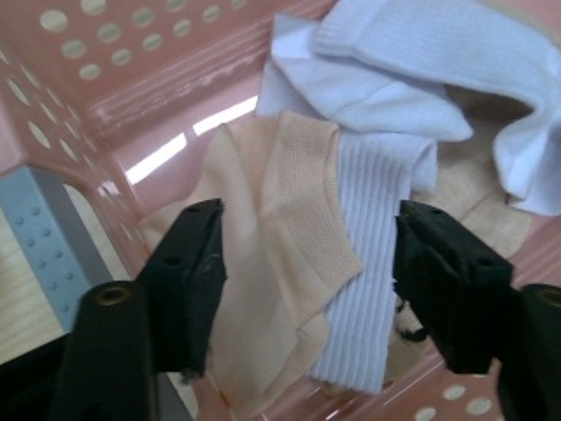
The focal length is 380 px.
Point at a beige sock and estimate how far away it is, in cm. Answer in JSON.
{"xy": [293, 262], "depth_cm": 14.8}
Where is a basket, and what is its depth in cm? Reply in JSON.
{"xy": [97, 85], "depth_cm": 16.9}
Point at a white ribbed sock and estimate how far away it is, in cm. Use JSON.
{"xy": [444, 41], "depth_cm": 16.1}
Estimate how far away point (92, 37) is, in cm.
14.6
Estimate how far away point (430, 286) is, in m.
0.082
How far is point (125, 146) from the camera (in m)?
0.179
